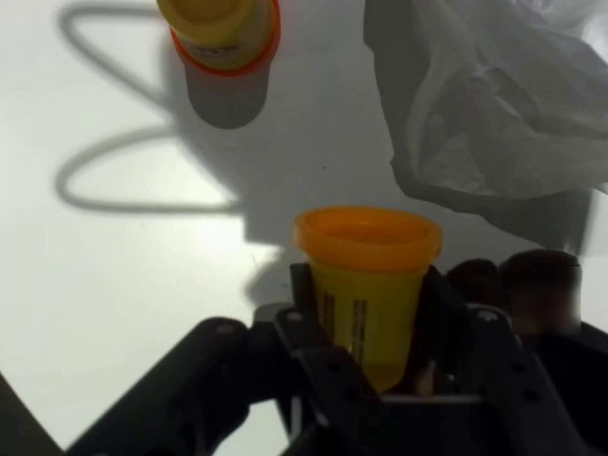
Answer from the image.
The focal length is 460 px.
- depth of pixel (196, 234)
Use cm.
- 24.1 centimetres.
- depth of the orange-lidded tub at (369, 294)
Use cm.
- 15.1 centimetres.
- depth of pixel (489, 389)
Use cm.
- 9.3 centimetres.
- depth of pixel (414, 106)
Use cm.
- 22.5 centimetres.
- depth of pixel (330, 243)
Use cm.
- 15.0 centimetres.
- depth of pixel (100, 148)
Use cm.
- 23.0 centimetres.
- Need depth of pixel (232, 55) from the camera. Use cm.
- Pixel (232, 55) sits about 19.3 centimetres away.
